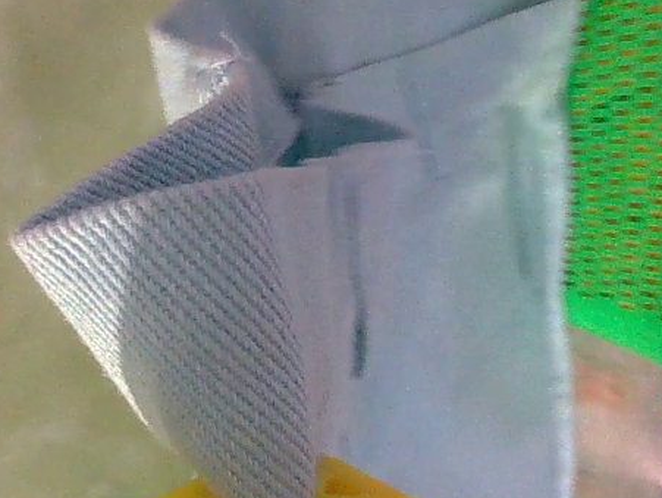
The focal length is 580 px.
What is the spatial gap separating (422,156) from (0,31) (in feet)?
0.589

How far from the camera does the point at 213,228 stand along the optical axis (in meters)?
0.068

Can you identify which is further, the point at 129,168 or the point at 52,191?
the point at 52,191

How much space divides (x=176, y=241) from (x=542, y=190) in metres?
0.307

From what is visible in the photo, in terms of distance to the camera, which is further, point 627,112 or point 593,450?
point 593,450

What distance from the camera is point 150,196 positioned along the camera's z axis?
67mm

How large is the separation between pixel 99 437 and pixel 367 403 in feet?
0.429

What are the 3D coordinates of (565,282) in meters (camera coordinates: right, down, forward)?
(0.144, 0.021, 0.370)

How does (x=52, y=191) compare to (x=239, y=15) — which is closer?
(x=52, y=191)

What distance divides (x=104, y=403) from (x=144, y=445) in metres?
0.024

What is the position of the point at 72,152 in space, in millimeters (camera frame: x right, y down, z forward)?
(-75, -28, 162)

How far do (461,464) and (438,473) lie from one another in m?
0.025

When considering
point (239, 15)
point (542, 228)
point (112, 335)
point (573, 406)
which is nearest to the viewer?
point (112, 335)

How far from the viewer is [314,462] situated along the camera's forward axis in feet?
0.227

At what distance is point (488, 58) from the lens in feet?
0.944

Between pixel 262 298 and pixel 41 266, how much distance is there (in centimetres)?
2.8

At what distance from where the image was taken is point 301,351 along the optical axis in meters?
0.070

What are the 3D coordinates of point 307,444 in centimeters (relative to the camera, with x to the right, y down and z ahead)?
(-0.3, 2.3, 6.8)

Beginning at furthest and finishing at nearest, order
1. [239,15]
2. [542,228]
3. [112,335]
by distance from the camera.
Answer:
[542,228]
[239,15]
[112,335]

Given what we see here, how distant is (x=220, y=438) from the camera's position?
67 mm

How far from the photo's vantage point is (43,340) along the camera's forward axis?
164 mm

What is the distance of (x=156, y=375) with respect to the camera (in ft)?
0.224

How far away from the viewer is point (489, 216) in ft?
1.052
